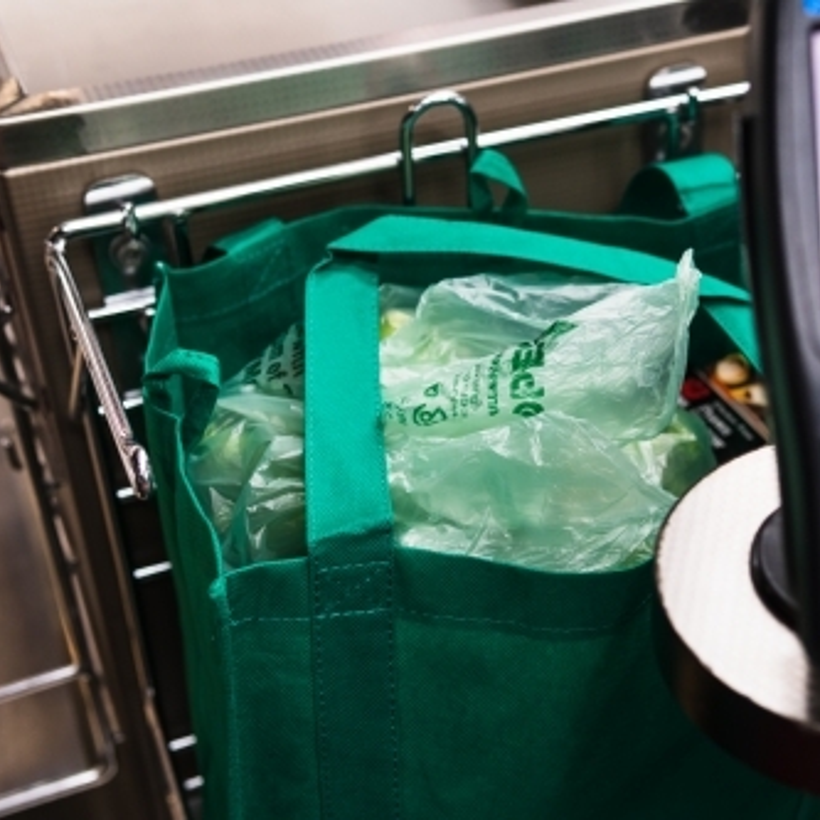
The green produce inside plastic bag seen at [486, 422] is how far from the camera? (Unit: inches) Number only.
43.0

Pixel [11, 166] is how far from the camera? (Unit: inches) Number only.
46.5

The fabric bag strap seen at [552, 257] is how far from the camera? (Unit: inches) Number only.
46.0

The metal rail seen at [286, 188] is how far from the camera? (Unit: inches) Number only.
47.9

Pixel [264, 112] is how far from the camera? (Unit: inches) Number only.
48.4

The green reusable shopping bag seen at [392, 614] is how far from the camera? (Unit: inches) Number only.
40.8

